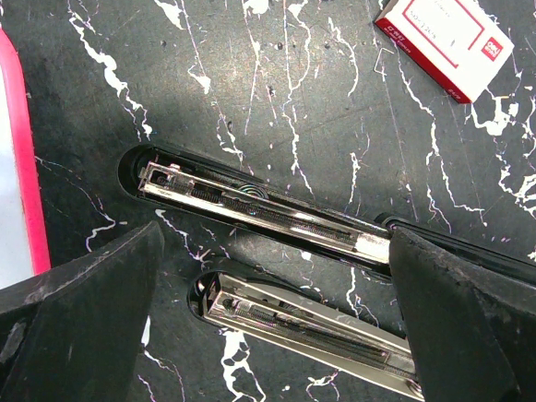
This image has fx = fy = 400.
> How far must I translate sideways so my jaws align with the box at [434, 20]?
Right: 8.1 cm
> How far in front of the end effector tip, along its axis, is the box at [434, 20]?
11.1 cm
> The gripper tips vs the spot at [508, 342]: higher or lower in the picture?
Higher
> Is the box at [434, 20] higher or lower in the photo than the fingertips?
Higher
